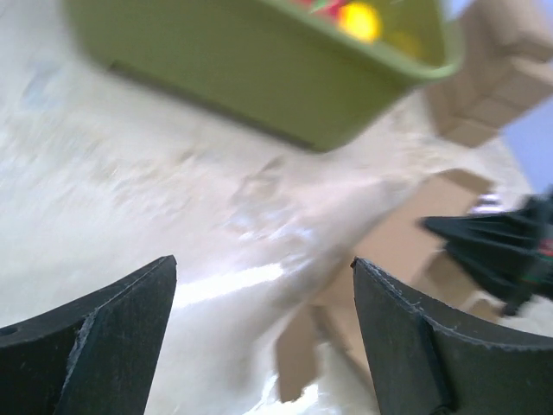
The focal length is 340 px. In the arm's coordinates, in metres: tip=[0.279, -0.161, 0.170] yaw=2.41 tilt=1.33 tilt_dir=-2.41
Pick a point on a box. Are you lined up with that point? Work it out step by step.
Box: at (398, 245)
Spot straight below the gripper: (193, 318)
Error right in the picture ≈ 0.145 m
Error up in the picture ≈ 0.054 m
Picture right, in the arm's axes = (cos(yaw), sin(yaw)) = (cos(2.41), sin(2.41)) = (-0.744, 0.668)
Picture up, in the arm's axes = (-sin(yaw), cos(yaw)) = (-0.668, -0.744)
Move = error right × picture right + error up × picture up = 0.145 × (-0.744, 0.668) + 0.054 × (-0.668, -0.744) = (-0.144, 0.057) m
Target = tip + move = (0.279, -0.161) + (-0.144, 0.057) = (0.135, -0.104) m
Distance to move = √((-0.144)² + 0.057²) = 0.155 m
Lined up (within 0.02 m)? 0.155 ≥ 0.02, so no
